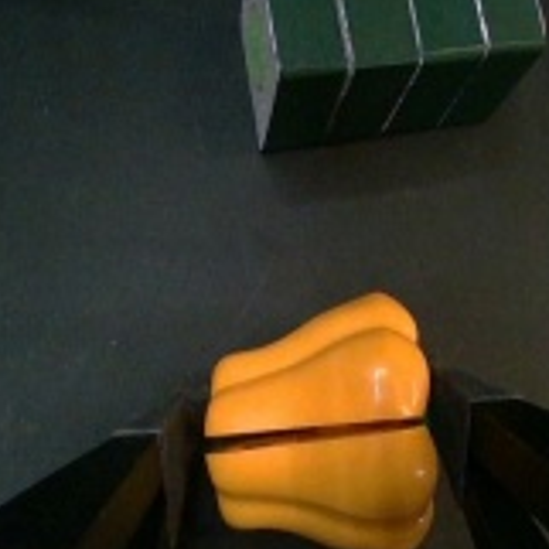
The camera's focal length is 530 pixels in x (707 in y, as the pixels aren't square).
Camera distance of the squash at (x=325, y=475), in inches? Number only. 5.0
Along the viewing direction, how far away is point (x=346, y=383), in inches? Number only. 5.0
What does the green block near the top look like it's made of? It looks like painted wood.
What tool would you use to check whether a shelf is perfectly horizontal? A spirit level
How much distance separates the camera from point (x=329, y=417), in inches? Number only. 5.0
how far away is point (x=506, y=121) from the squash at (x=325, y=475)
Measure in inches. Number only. 5.1
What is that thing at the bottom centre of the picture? An orange toy vegetable, like a pepper
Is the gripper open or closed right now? It is open, with its fingers spread to either side of the orange toy.
